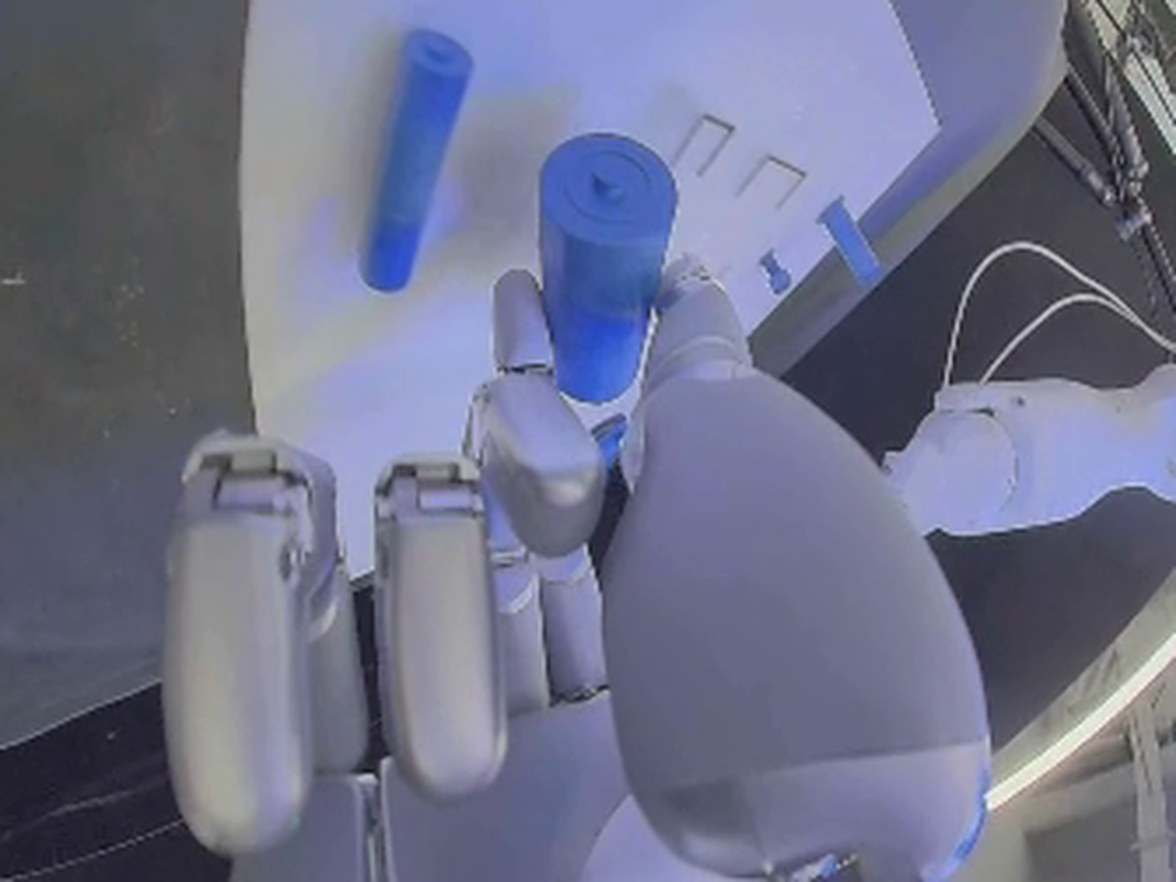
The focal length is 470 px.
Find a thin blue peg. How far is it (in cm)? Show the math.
Position in the image: (418, 155)
Endpoints: (379, 287), (442, 36)
Span in the image = √((442 - 379)² + (287 - 36)²) = 259 px
Real span ≈ 4.8 cm
Distance = focal length × real span / span in the image = 470 × 4.8 / 259 = 8.7 cm
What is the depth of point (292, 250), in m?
0.094
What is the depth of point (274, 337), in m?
0.110
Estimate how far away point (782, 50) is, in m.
0.137
